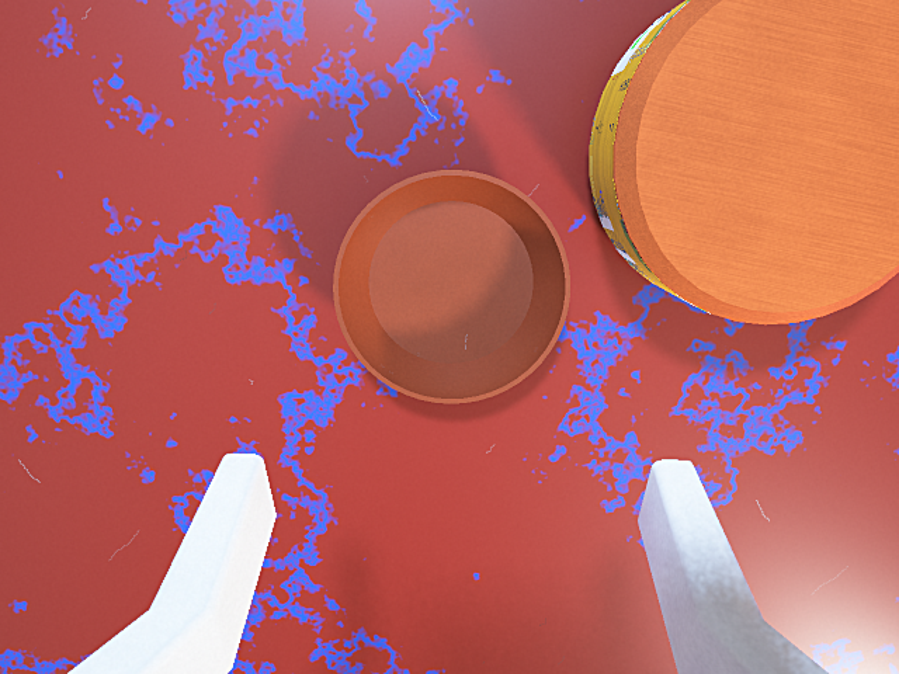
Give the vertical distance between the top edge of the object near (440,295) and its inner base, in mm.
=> 11
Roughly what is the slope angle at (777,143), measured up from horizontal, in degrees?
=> 0
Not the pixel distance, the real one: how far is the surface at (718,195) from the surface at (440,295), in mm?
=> 78
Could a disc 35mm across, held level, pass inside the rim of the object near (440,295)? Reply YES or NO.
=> YES.
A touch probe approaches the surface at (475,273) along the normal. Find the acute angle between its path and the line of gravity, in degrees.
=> 0
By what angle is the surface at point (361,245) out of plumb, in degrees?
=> 33
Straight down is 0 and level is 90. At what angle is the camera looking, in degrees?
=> 15
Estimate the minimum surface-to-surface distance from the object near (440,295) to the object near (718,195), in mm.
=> 13
